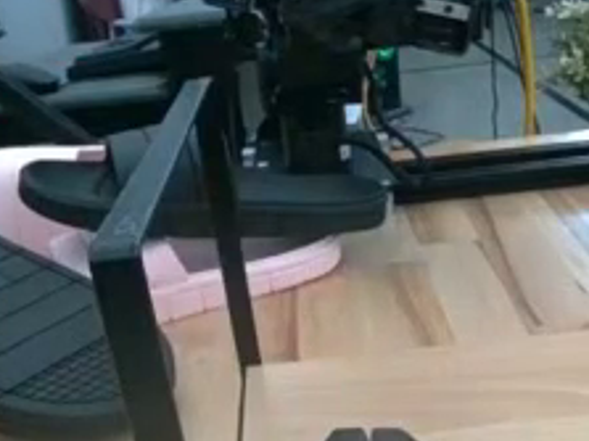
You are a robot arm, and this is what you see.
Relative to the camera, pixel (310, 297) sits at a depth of 58.8 cm.
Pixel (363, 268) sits 62.9 cm from the camera.
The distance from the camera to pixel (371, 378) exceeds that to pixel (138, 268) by 20.7 cm.
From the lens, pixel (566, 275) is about 57.3 cm away.
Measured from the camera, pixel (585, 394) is 34.8 cm away.
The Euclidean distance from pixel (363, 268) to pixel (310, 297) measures 5.9 cm.
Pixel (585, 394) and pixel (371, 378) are 9.2 cm apart.
